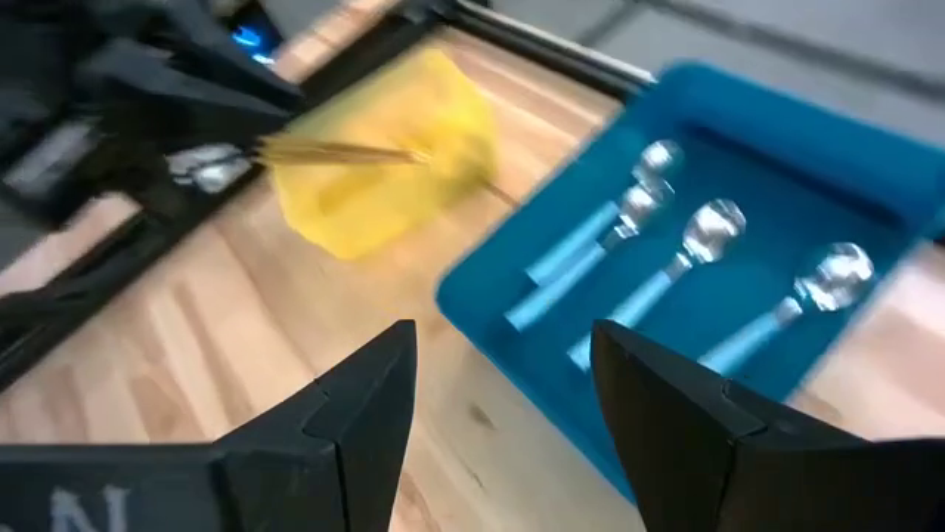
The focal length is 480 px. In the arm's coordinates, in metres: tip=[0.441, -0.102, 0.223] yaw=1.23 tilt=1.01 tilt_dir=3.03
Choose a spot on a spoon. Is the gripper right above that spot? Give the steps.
Spoon: at (829, 288)
Going straight down, the gripper lands at: (615, 498)
Gap right in the image ~ 0.145 m
Gap up in the image ~ 0.106 m
Image right, in the arm's axes = (cos(yaw), sin(yaw)) = (cos(1.23), sin(1.23)) = (0.334, 0.942)
Image up, in the arm's axes = (-sin(yaw), cos(yaw)) = (-0.942, 0.334)
Move = gap right * image right + gap up * image up = 0.145 * (0.334, 0.942) + 0.106 * (-0.942, 0.334) = (-0.051, 0.172) m
Goal = tip + move = (0.441, -0.102) + (-0.051, 0.172) = (0.390, 0.070) m
Distance to move = sqrt((-0.051)**2 + 0.172**2) = 0.179 m
Lined up (within 0.02 m)? 0.179 >= 0.02, so no
